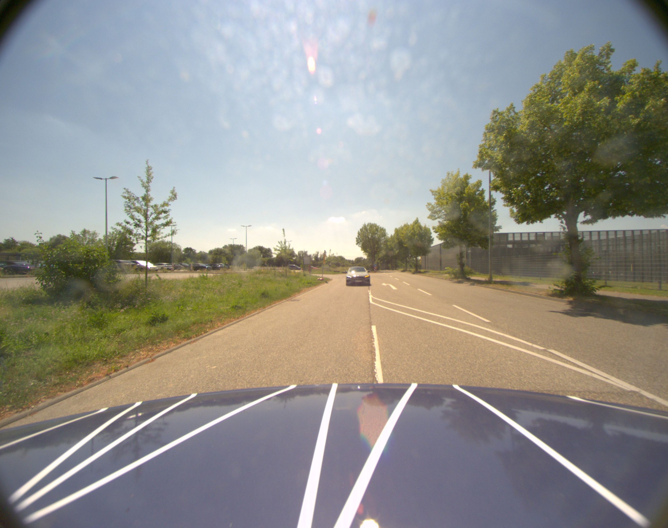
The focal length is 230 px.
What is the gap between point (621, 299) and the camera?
31.2 feet

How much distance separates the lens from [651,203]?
7.08 m

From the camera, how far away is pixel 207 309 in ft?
25.2

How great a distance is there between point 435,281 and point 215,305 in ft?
60.4

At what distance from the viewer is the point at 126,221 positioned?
807 cm

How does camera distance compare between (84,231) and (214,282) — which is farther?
(84,231)

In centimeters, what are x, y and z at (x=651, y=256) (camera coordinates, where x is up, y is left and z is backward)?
(46, -1498, -1110)

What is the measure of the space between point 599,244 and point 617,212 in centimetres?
5032

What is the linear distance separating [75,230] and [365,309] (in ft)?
231

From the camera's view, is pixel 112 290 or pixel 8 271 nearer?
pixel 112 290

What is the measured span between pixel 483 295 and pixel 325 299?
7994 millimetres

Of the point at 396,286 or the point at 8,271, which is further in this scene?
the point at 8,271

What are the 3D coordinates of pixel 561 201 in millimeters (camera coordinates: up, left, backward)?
(2755, -9640, -10001)

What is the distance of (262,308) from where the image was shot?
8.92 m

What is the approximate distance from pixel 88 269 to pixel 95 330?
3.15 metres

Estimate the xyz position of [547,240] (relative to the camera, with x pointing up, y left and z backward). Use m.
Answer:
(4.71, -38.47, -42.49)

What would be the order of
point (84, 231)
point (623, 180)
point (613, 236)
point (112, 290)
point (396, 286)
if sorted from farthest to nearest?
point (84, 231)
point (613, 236)
point (396, 286)
point (623, 180)
point (112, 290)

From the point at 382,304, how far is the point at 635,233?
193ft

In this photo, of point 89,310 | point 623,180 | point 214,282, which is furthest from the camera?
point 214,282

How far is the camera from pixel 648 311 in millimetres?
6659

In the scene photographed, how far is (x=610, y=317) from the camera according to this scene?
6.68 m

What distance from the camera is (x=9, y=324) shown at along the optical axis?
16.3 feet

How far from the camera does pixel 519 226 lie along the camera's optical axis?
472 inches
